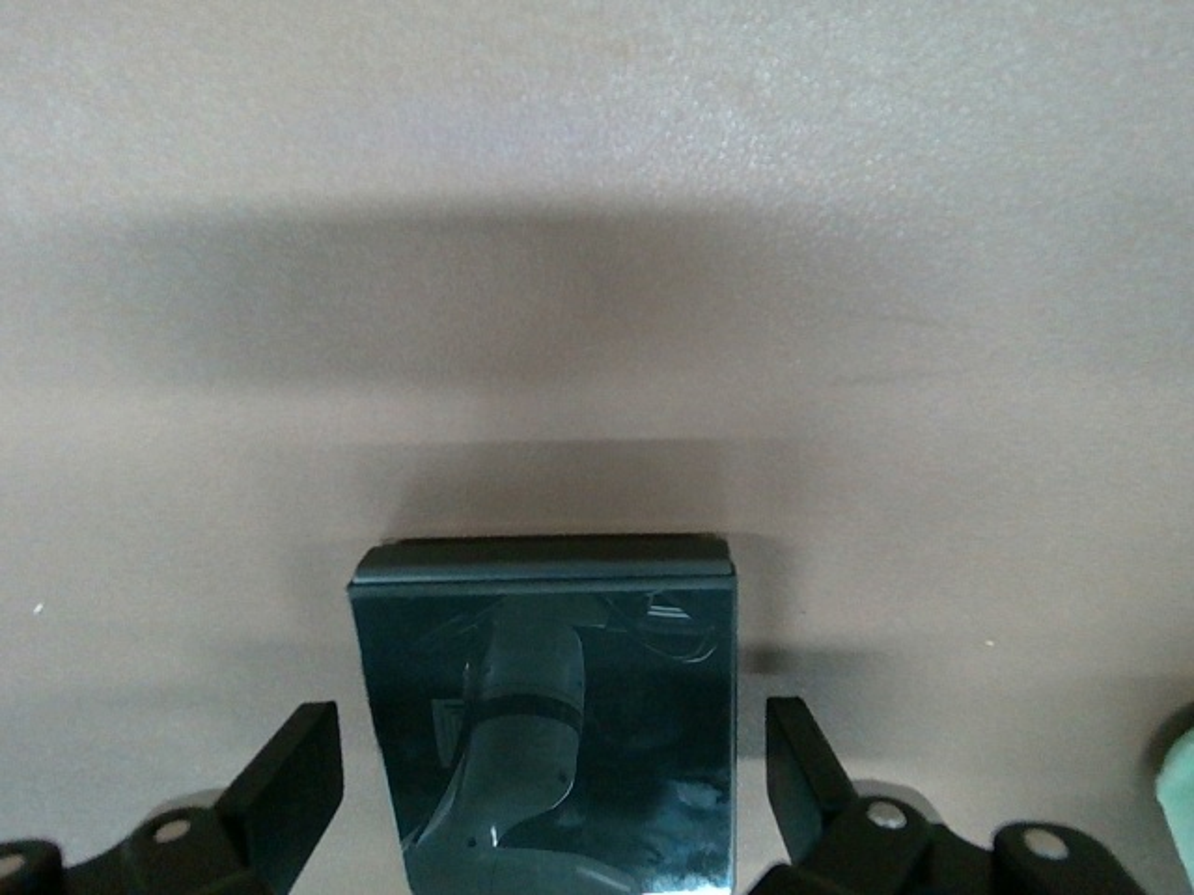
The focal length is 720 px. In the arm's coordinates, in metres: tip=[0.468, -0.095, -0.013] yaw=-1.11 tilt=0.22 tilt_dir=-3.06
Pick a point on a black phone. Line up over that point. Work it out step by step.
Black phone: pixel (541, 709)
Where the gripper would land: (554, 713)
Offset right in the picture ≈ 0.002 m
Offset up in the picture ≈ 0.022 m
Picture right, in the arm's axes = (cos(yaw), sin(yaw)) = (cos(-1.11), sin(-1.11)) = (0.445, -0.896)
Picture up, in the arm's axes = (-sin(yaw), cos(yaw)) = (0.896, 0.445)
Move = offset right × picture right + offset up × picture up = 0.002 × (0.445, -0.896) + 0.022 × (0.896, 0.445) = (0.021, 0.008) m
Goal = tip + move = (0.468, -0.095) + (0.021, 0.008) = (0.489, -0.087) m
Length of the move = √(0.021² + 0.008²) = 0.022 m
Lined up before the move (within 0.02 m)? 0.022 ≥ 0.02, so no
